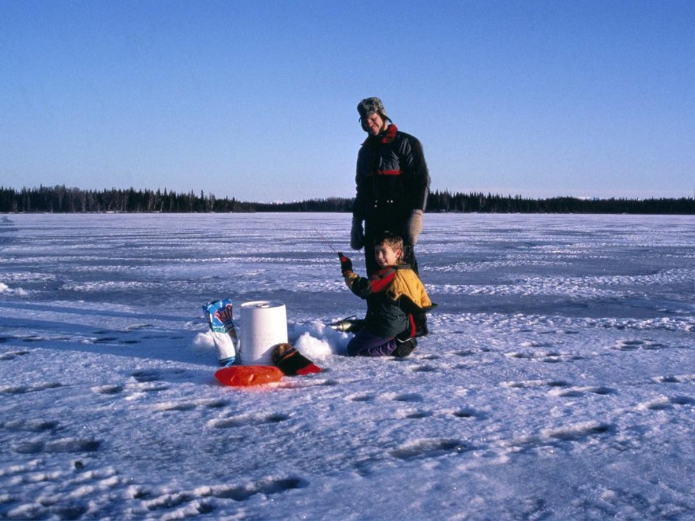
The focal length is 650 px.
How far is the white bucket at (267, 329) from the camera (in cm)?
392.0
